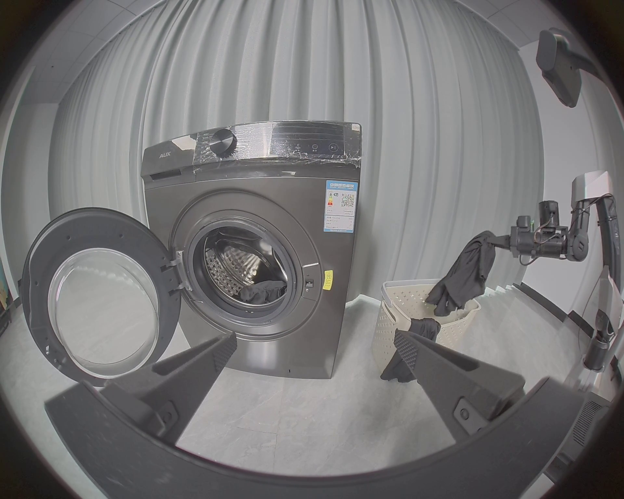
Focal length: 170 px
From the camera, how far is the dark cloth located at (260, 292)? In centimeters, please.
63.4

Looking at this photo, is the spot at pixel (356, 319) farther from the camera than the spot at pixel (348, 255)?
Yep.

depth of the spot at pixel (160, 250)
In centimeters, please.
36.0

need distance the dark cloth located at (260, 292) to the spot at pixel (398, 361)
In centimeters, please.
56.0

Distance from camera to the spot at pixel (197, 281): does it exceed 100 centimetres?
Nope.

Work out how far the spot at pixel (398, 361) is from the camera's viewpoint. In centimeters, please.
45.9

